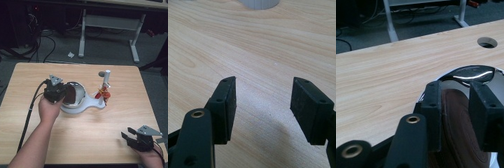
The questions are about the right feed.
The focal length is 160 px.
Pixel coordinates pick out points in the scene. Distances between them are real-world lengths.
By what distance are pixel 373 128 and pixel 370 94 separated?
0.068 meters

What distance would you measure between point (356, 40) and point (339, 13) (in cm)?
25.8

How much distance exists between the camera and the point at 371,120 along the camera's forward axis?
0.858 feet

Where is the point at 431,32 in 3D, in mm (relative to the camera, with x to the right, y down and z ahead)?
(124, -531, 1686)

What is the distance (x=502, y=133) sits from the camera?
0.214ft

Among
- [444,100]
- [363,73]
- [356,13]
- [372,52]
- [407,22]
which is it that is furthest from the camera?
[407,22]

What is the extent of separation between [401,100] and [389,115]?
0.105 feet

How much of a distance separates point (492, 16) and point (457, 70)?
213.5 centimetres

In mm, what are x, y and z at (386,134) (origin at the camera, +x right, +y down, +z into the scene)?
(-48, 74, 243)

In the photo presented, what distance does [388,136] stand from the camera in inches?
9.52

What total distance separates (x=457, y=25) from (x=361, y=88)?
169.2 cm

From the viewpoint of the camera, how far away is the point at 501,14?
77.18 inches

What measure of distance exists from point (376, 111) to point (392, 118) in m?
0.032

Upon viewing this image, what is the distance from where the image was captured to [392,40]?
1.562 meters

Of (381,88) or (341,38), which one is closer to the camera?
(381,88)

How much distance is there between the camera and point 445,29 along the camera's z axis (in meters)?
1.715

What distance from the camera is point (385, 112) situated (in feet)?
0.885

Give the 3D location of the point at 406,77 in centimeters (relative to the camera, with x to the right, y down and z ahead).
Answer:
(-2.4, -1.2, 32.1)

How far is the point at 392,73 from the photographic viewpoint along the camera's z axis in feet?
1.086

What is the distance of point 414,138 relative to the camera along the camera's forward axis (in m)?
0.059

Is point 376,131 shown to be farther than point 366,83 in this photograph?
No

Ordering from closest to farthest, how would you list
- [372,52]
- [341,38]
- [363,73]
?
[363,73], [372,52], [341,38]

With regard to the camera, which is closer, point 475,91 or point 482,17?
point 475,91
